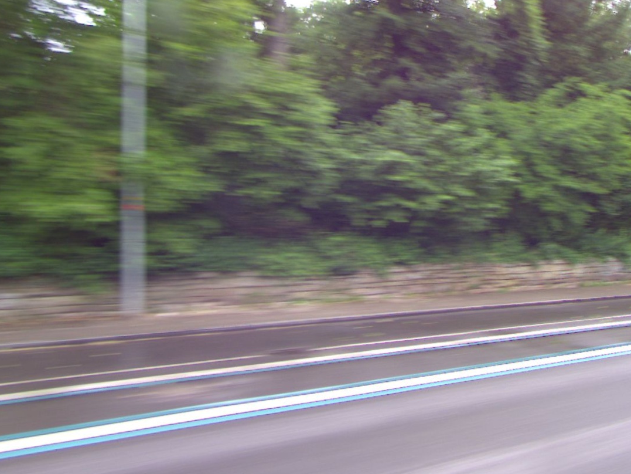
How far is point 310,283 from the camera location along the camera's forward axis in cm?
1284

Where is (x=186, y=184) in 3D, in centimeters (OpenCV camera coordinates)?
(-245, -96, 1105)

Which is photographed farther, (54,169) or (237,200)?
(237,200)

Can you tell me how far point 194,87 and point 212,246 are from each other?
3143 millimetres

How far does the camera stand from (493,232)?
1593 cm

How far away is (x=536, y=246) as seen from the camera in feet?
54.9

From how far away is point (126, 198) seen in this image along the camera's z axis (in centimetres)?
1170

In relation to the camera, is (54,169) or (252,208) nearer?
(54,169)

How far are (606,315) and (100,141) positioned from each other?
987 centimetres

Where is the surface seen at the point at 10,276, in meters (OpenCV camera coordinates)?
(-5.26, 0.64, 10.21)

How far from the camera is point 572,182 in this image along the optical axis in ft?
50.4

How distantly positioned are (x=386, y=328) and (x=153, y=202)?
20.8ft

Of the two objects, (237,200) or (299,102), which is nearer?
(299,102)

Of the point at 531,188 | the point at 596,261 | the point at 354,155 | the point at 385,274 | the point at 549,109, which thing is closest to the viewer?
the point at 354,155

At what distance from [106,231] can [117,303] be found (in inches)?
51.5

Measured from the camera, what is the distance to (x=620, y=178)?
721 inches

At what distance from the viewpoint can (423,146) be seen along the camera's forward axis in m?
14.2

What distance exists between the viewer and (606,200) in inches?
712

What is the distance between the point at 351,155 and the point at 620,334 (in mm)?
6897

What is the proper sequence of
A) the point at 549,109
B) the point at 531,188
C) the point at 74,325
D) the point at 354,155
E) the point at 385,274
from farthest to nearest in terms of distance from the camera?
the point at 549,109
the point at 531,188
the point at 385,274
the point at 354,155
the point at 74,325

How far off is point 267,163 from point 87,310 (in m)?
4.31

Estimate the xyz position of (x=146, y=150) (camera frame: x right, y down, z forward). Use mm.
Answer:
(-3063, -1508, 10569)

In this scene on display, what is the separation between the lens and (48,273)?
10.5m
